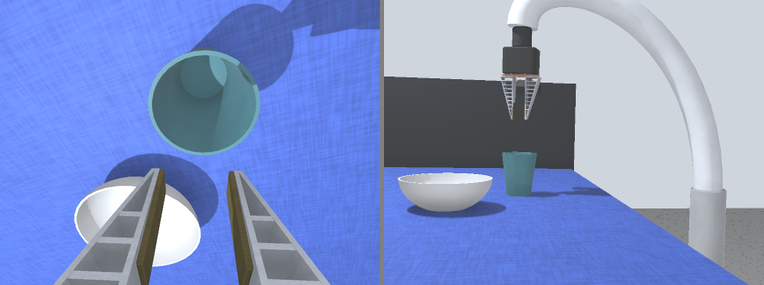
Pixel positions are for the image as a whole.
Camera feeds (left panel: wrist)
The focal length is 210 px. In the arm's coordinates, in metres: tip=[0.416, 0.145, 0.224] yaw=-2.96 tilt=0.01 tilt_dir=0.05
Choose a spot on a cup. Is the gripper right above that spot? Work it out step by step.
Cup: pixel (203, 102)
Where the gripper would land: (200, 74)
Gap right in the picture ≈ 0.005 m
Gap up in the picture ≈ -0.030 m
Picture right, in the arm's axes = (cos(yaw), sin(yaw)) = (cos(-2.96), sin(-2.96)) = (-0.984, -0.181)
Picture up, in the arm's axes = (-sin(yaw), cos(yaw)) = (0.181, -0.984)
Move = gap right · picture right + gap up · picture up = 0.005 · (-0.984, -0.181) + (-0.030) · (0.181, -0.984) = (-0.010, 0.029) m
New position = tip + move = (0.416, 0.145) + (-0.010, 0.029) = (0.406, 0.174) m
Length of the move = √((-0.010)² + 0.029²) = 0.031 m
Lined up (within 0.02 m)? 0.031 ≥ 0.02, so no
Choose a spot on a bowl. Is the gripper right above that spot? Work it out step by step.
Bowl: pixel (173, 225)
Where the gripper would land: (200, 74)
Gap right in the picture ≈ -0.041 m
Gap up in the picture ≈ -0.262 m
Picture right, in the arm's axes = (cos(yaw), sin(yaw)) = (cos(-2.96), sin(-2.96)) = (-0.984, -0.181)
Picture up, in the arm's axes = (-sin(yaw), cos(yaw)) = (0.181, -0.984)
Move = gap right · picture right + gap up · picture up = -0.041 · (-0.984, -0.181) + (-0.262) · (0.181, -0.984) = (-0.007, 0.265) m
New position = tip + move = (0.416, 0.145) + (-0.007, 0.265) = (0.409, 0.410) m
Length of the move = √((-0.007)² + 0.265²) = 0.265 m
Lined up (within 0.02 m)? 0.265 ≥ 0.02, so no
